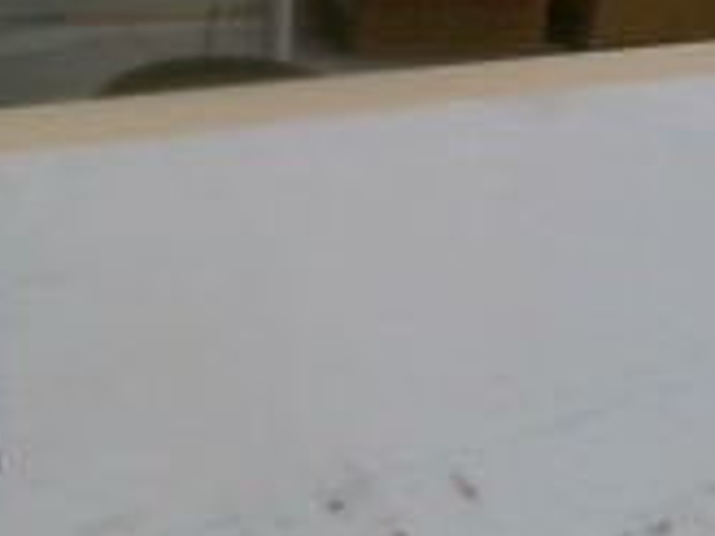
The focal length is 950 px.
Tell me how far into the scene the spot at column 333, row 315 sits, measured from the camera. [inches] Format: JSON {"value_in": 11.1}
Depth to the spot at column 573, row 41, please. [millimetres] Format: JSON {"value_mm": 2542}
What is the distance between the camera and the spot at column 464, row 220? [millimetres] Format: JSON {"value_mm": 340}
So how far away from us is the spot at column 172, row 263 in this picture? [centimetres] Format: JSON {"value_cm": 30.1}
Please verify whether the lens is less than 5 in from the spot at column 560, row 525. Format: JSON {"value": false}
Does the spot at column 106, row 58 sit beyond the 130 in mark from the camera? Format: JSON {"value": false}
